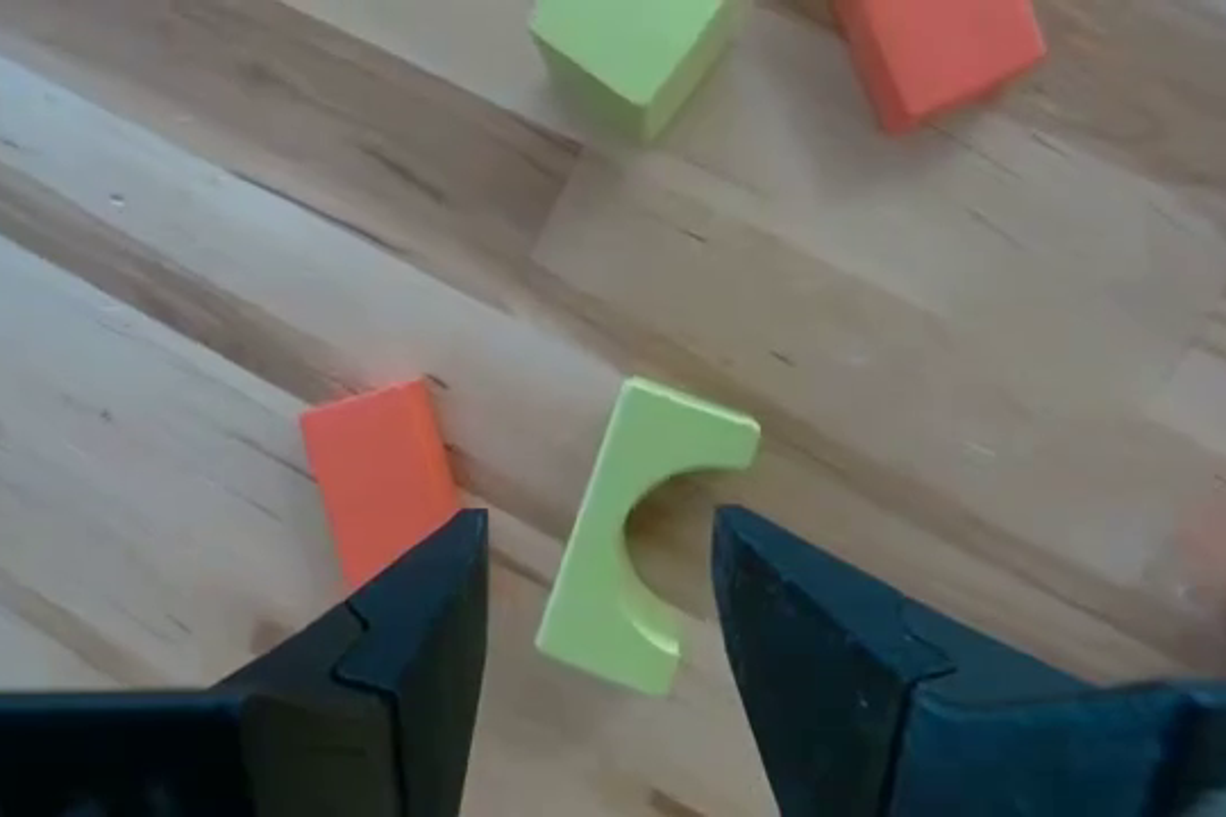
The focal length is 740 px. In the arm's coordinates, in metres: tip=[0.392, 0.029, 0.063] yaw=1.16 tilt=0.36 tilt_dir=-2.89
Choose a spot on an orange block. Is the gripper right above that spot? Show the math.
Orange block: pixel (371, 434)
Going straight down, the gripper lands at: (639, 485)
Offset right in the picture: about -0.065 m
Offset up in the picture: about 0.008 m
Picture right, in the arm's axes = (cos(yaw), sin(yaw)) = (cos(1.16), sin(1.16)) = (0.399, 0.917)
Picture up, in the arm's axes = (-sin(yaw), cos(yaw)) = (-0.917, 0.399)
Move = offset right * picture right + offset up * picture up = -0.065 * (0.399, 0.917) + 0.008 * (-0.917, 0.399) = (-0.033, -0.056) m
Goal = tip + move = (0.392, 0.029) + (-0.033, -0.056) = (0.359, -0.027) m
Distance to move = sqrt((-0.033)^2 + (-0.056)^2) = 0.065 m
Lined up (within 0.02 m)? 0.065 >= 0.02, so no
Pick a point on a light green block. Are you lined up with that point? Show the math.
Light green block: pixel (673, 434)
Going straight down, the gripper lands at: (639, 485)
Offset right in the picture: about 0.006 m
Offset up in the picture: about 0.010 m
Picture right, in the arm's axes = (cos(yaw), sin(yaw)) = (cos(1.16), sin(1.16)) = (0.399, 0.917)
Picture up, in the arm's axes = (-sin(yaw), cos(yaw)) = (-0.917, 0.399)
Move = offset right * picture right + offset up * picture up = 0.006 * (0.399, 0.917) + 0.010 * (-0.917, 0.399) = (-0.007, 0.009) m
Goal = tip + move = (0.392, 0.029) + (-0.007, 0.009) = (0.385, 0.038) m
Distance to move = sqrt((-0.007)^2 + 0.009^2) = 0.011 m
Lined up (within 0.02 m)? 0.011 < 0.02, so yes
